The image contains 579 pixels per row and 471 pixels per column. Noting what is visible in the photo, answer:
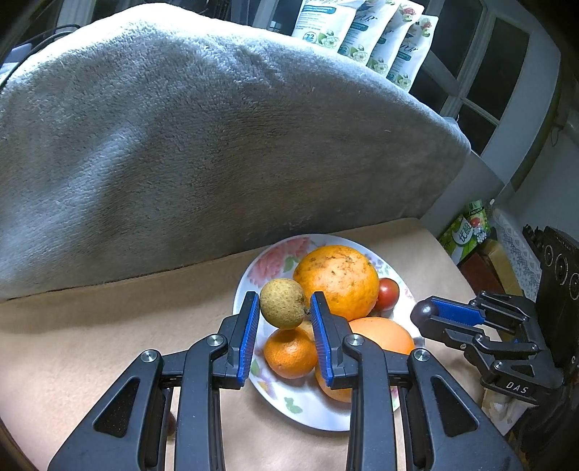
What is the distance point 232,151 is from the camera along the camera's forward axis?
11.3 cm

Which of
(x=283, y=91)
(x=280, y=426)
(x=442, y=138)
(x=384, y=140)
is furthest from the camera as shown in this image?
(x=442, y=138)

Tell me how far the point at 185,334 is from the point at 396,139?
0.820ft

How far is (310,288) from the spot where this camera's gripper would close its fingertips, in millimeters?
34

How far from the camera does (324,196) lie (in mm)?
194

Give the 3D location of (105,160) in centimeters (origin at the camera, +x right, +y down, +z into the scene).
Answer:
(-8.7, -3.9, 7.6)

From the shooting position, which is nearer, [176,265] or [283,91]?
[283,91]

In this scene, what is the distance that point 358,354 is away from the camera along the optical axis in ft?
0.232

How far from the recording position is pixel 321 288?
0.154 metres

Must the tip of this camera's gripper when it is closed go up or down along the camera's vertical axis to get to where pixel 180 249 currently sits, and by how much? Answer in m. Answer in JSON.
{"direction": "up", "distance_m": 0.028}

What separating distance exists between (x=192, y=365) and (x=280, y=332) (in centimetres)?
8.0

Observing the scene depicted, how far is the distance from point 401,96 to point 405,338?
19.3 centimetres

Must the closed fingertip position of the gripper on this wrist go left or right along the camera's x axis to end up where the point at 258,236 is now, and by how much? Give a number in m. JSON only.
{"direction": "left", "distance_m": 0.022}

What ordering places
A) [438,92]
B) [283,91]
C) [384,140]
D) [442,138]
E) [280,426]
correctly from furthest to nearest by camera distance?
[438,92] > [442,138] > [384,140] > [280,426] > [283,91]

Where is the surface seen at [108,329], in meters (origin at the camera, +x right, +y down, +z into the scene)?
(-0.141, 0.071, 0.125)

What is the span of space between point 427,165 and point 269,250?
0.757ft

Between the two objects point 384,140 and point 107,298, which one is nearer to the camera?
point 107,298

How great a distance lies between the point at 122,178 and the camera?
0.283ft

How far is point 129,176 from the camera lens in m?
0.088

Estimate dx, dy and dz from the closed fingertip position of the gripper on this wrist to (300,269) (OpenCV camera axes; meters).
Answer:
(0.012, -0.012, 0.044)

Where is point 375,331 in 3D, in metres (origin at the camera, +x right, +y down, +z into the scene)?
(0.059, 0.060, 0.129)

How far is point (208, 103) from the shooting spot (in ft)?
0.281

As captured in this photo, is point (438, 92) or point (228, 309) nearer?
point (228, 309)

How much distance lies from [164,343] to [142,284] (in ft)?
0.167

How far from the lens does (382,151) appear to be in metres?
0.182

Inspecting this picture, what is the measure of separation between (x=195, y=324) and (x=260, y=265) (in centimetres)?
7.3

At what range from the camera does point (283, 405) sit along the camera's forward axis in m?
0.113
